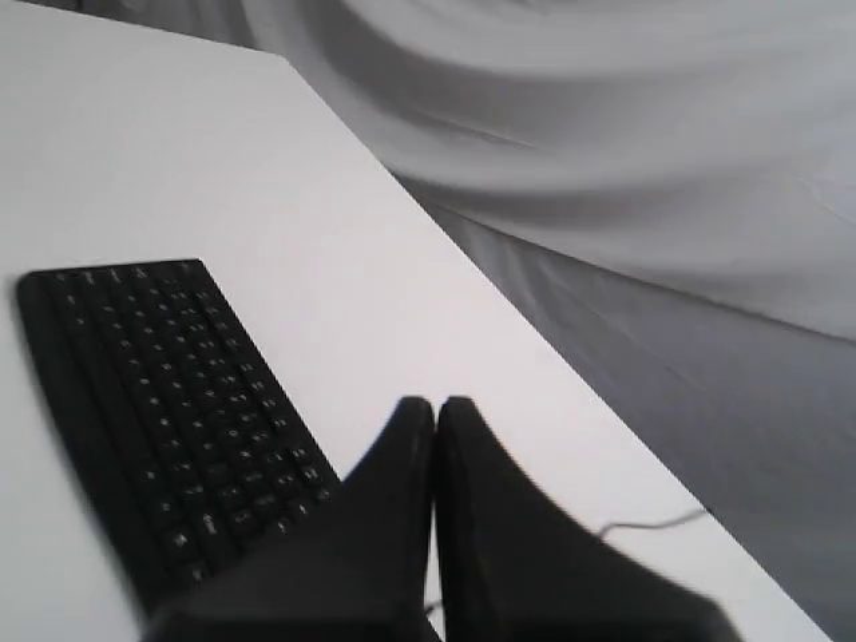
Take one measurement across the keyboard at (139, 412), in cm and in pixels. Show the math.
Actual size ≈ 15.6 cm
Edge pixels: (69, 457), (251, 342)
Size in pixels = √((251 − 69)² + (457 − 342)²) = 215 px
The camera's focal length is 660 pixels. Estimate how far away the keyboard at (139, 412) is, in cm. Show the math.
Depth = focal length × actual size ÷ size in pixels = 660 × 15.6 ÷ 215 = 47.9 cm
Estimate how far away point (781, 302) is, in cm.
108.1
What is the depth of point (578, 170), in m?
1.270
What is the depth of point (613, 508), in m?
0.604
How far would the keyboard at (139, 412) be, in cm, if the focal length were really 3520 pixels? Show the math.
Depth = focal length × actual size ÷ size in pixels = 3520 × 15.6 ÷ 215 = 255.4 cm
